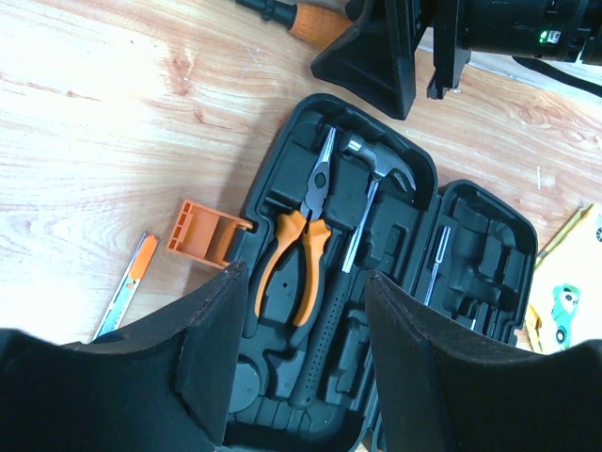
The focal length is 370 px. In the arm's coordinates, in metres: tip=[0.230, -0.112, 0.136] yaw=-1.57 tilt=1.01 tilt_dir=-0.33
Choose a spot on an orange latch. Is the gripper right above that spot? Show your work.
Orange latch: at (203, 231)
Spot straight below the gripper: (227, 262)
Error right in the picture ≈ -0.019 m
Error up in the picture ≈ 0.021 m
Picture right, in the arm's axes = (cos(yaw), sin(yaw)) = (cos(-1.57), sin(-1.57)) = (0.001, -1.000)
Picture up, in the arm's axes = (-sin(yaw), cos(yaw)) = (1.000, 0.001)
Move = error right · picture right + error up · picture up = -0.019 · (0.001, -1.000) + 0.021 · (1.000, 0.001) = (0.021, 0.019) m
New position = tip + move = (0.230, -0.112) + (0.021, 0.019) = (0.251, -0.093) m
Distance to move = √(0.021² + 0.019²) = 0.028 m
Lined up (within 0.02 m)? 0.028 ≥ 0.02, so no
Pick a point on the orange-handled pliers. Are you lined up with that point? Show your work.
Orange-handled pliers: at (292, 223)
Spot straight below the gripper: (227, 262)
Error right in the picture ≈ 0.038 m
Error up in the picture ≈ 0.028 m
Picture right, in the arm's axes = (cos(yaw), sin(yaw)) = (cos(-1.57), sin(-1.57)) = (0.001, -1.000)
Picture up, in the arm's axes = (-sin(yaw), cos(yaw)) = (1.000, 0.001)
Move = error right · picture right + error up · picture up = 0.038 · (0.001, -1.000) + 0.028 · (1.000, 0.001) = (0.028, -0.038) m
New position = tip + move = (0.230, -0.112) + (0.028, -0.038) = (0.258, -0.150) m
Distance to move = √(0.028² + (-0.038)²) = 0.047 m
Lined up (within 0.02 m)? 0.047 ≥ 0.02, so no
